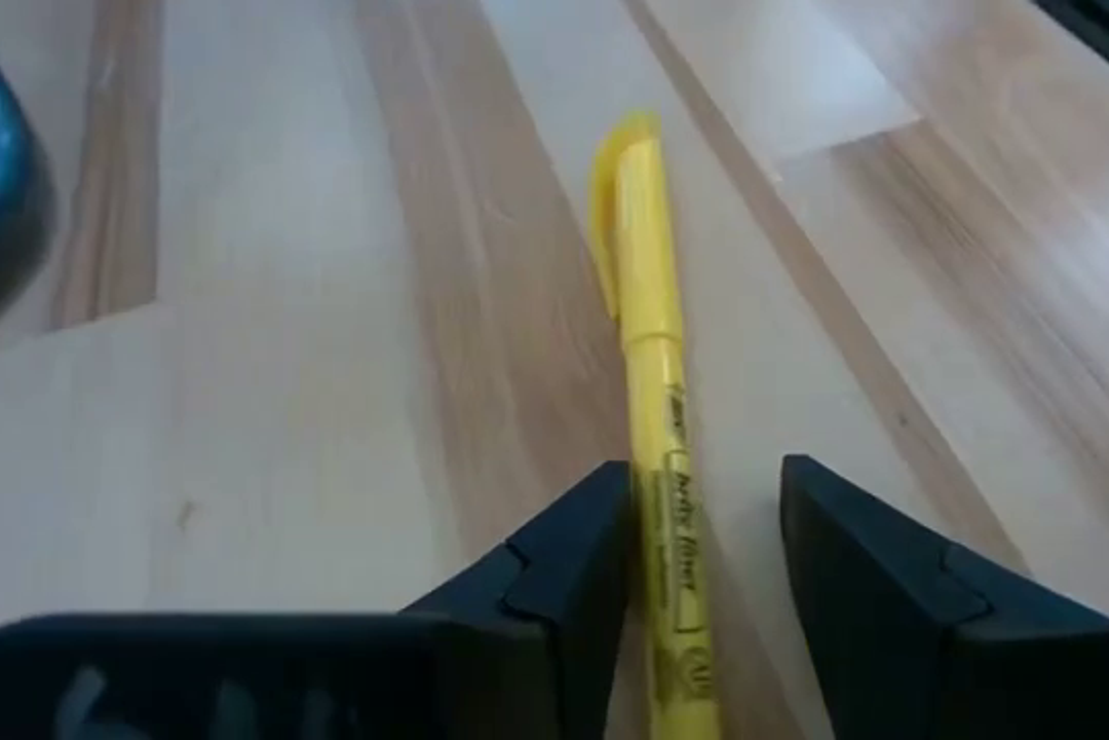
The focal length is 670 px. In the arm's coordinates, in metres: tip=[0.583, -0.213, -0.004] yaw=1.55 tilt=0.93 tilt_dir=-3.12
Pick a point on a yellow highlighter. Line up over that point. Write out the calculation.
Yellow highlighter: pixel (656, 412)
Going straight down, the gripper lands at: (711, 492)
Gap right in the image: about -0.008 m
Gap up in the image: about 0.005 m
Image right, in the arm's axes = (cos(yaw), sin(yaw)) = (cos(1.55), sin(1.55)) = (0.021, 1.000)
Image up, in the arm's axes = (-sin(yaw), cos(yaw)) = (-1.000, 0.021)
Move = gap right * image right + gap up * image up = -0.008 * (0.021, 1.000) + 0.005 * (-1.000, 0.021) = (-0.005, -0.008) m
Goal = tip + move = (0.583, -0.213) + (-0.005, -0.008) = (0.578, -0.221) m
Distance to move = sqrt((-0.005)^2 + (-0.008)^2) = 0.009 m
Lined up to begin with (within 0.02 m)? 0.009 < 0.02, so yes
